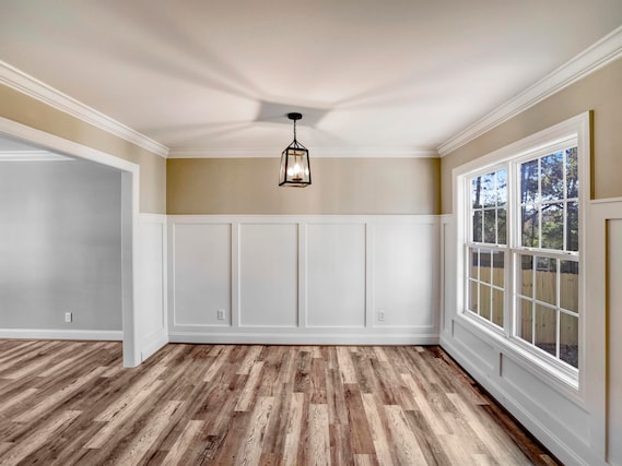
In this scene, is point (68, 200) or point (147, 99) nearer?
point (147, 99)

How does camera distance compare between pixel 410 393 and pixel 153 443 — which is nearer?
pixel 153 443

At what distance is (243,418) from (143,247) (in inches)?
88.6

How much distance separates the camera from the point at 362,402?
115 inches

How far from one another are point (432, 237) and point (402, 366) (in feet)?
5.48

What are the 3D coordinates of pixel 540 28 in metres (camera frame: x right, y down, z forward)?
(1.17, -1.04, 1.72)

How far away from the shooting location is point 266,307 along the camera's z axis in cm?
439

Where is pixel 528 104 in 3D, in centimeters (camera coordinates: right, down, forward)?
(163, -97, 253)

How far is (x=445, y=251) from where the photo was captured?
427 cm

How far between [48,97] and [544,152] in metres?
3.72

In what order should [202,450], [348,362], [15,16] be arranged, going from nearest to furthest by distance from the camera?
[15,16] → [202,450] → [348,362]

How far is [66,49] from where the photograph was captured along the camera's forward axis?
1898mm

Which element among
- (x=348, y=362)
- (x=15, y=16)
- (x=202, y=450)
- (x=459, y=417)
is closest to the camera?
(x=15, y=16)

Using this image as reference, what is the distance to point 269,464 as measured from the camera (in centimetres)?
215

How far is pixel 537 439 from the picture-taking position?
2.41 meters

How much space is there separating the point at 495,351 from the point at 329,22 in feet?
9.75

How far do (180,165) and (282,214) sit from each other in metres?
1.51

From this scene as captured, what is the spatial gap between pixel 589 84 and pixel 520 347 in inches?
77.2

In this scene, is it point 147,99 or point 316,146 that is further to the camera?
point 316,146

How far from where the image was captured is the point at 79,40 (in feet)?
5.93

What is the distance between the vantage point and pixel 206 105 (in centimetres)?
278

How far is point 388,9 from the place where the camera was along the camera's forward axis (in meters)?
1.56

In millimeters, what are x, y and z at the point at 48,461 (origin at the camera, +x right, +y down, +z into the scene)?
(-1710, 1489, 2158)
